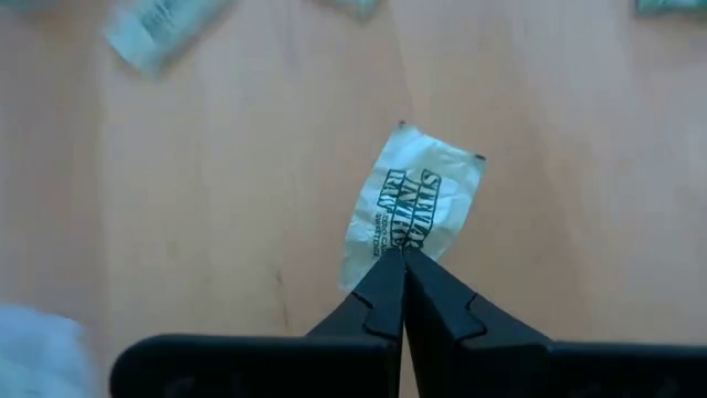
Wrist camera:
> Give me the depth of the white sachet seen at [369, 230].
0.118 meters
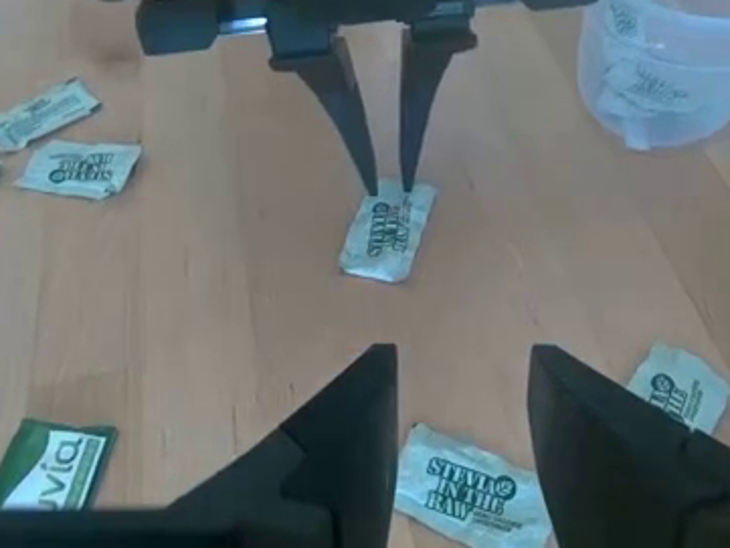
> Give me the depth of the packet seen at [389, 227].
0.310 meters
